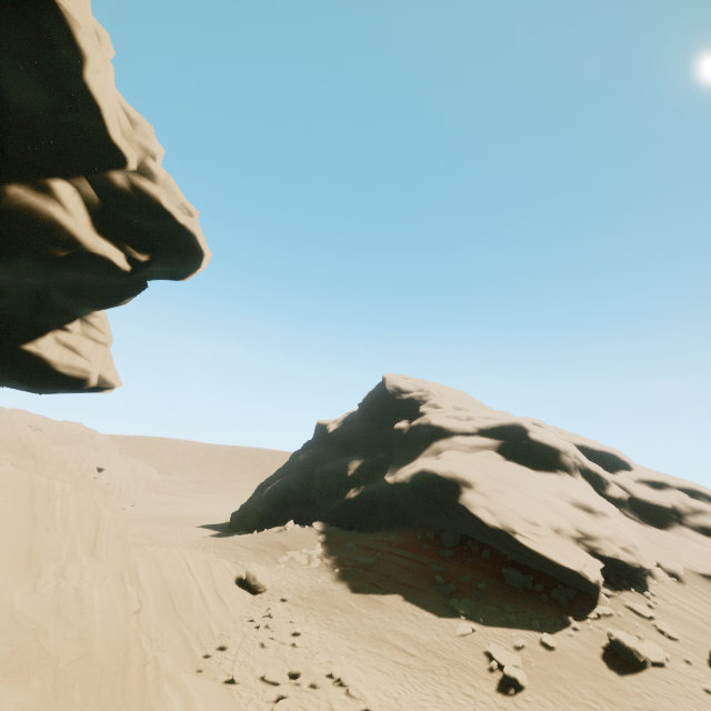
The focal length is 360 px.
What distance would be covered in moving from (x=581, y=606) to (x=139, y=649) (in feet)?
64.6

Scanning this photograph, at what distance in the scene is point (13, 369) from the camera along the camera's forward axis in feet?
28.7

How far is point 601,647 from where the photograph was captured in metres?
15.4

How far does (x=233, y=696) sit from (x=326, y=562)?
1386 centimetres

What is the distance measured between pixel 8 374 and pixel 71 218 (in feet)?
15.5

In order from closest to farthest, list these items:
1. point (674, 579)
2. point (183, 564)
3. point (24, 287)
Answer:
1. point (24, 287)
2. point (183, 564)
3. point (674, 579)

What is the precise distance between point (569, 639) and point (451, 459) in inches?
535

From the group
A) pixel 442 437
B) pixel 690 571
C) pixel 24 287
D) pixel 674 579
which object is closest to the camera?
pixel 24 287

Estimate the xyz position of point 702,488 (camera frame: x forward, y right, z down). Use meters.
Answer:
(31.27, 30.53, 11.68)

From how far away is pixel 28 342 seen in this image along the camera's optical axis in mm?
8586

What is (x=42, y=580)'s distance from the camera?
400 inches

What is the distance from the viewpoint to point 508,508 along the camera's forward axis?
22.2m

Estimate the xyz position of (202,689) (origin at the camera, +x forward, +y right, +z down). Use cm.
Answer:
(1096, -471, 1029)

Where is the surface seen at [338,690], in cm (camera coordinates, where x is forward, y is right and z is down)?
(1245, -60, 1173)

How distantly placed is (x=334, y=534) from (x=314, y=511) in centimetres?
775

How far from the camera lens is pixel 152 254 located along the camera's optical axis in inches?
359

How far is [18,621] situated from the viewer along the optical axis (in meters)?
7.41

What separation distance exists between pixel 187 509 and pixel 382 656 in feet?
176

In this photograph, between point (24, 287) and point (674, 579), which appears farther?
point (674, 579)

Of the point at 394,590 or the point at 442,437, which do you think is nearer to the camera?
the point at 394,590

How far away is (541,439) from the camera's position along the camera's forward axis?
30.5m

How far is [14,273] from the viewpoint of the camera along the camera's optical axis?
7.37 meters
